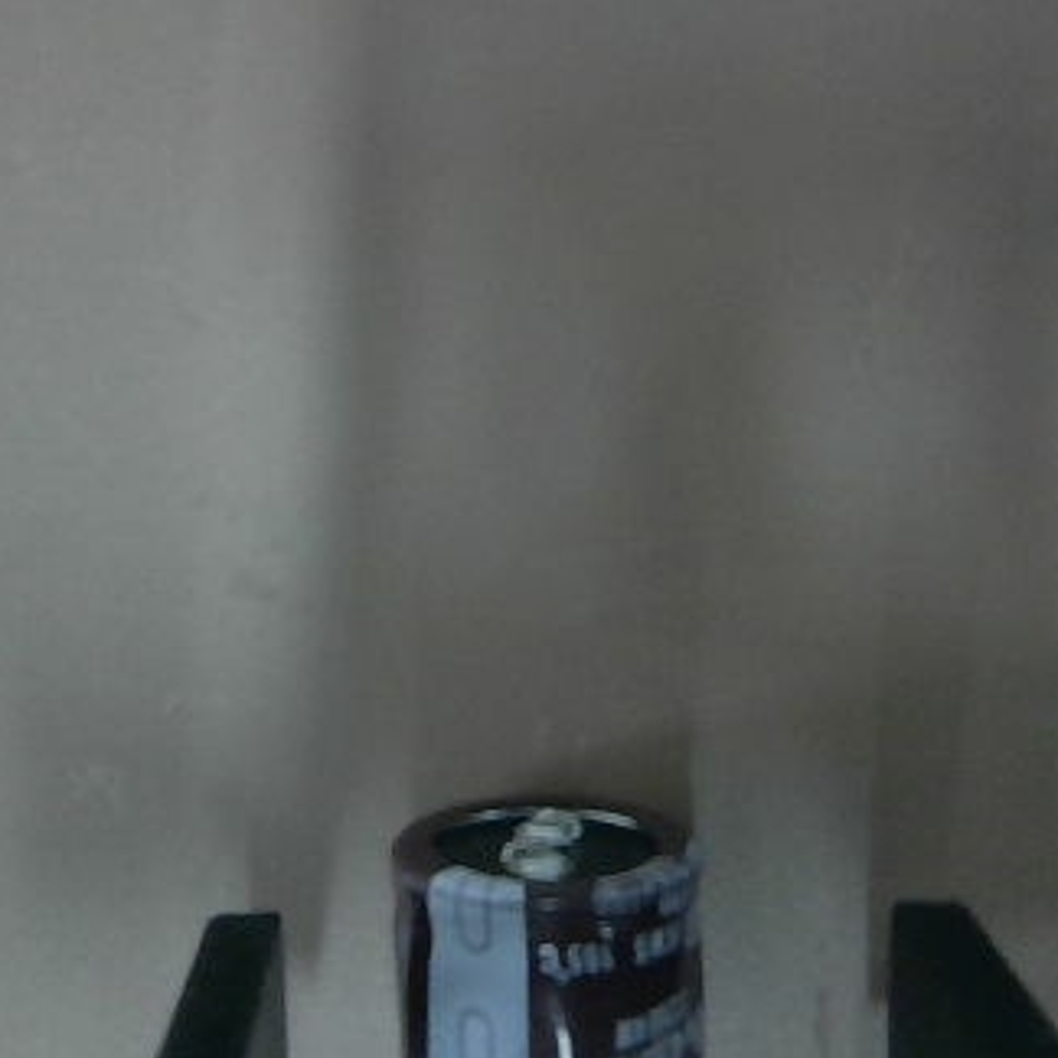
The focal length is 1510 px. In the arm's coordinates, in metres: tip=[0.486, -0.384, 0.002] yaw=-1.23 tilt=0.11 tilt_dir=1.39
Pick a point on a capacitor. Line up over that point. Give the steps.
Capacitor: at (543, 912)
Where the gripper would land: (579, 985)
Gap right in the picture ~ -0.003 m
Gap up in the picture ~ 0.017 m
Picture right, in the arm's axes = (cos(yaw), sin(yaw)) = (cos(-1.23), sin(-1.23)) = (0.334, -0.942)
Picture up, in the arm's axes = (-sin(yaw), cos(yaw)) = (0.942, 0.334)
Move = gap right * picture right + gap up * picture up = -0.003 * (0.334, -0.942) + 0.017 * (0.942, 0.334) = (0.015, 0.009) m
New position = tip + move = (0.486, -0.384) + (0.015, 0.009) = (0.501, -0.375) m
Distance to move = sqrt(0.015**2 + 0.009**2) = 0.017 m
Already lined up (within 0.02 m)? 0.017 < 0.02, so yes
